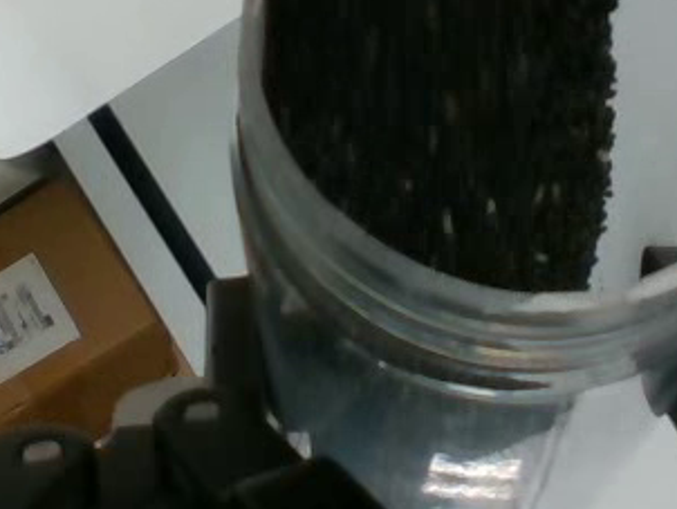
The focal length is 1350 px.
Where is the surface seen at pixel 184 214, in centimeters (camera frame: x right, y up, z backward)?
(-11.2, 2.9, -98.7)

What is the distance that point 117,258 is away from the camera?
132.6 centimetres

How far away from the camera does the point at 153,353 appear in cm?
132.5

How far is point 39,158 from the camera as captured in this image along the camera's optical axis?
1269 millimetres

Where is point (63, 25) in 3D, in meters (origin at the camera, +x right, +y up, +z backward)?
(-0.125, 0.104, -0.606)

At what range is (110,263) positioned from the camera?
1329mm

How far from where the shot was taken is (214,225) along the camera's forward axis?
3.247 feet

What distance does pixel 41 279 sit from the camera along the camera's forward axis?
1.341 metres

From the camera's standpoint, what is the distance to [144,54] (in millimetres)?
739

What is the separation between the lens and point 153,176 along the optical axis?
38.45 inches

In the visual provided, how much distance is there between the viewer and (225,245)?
997 millimetres
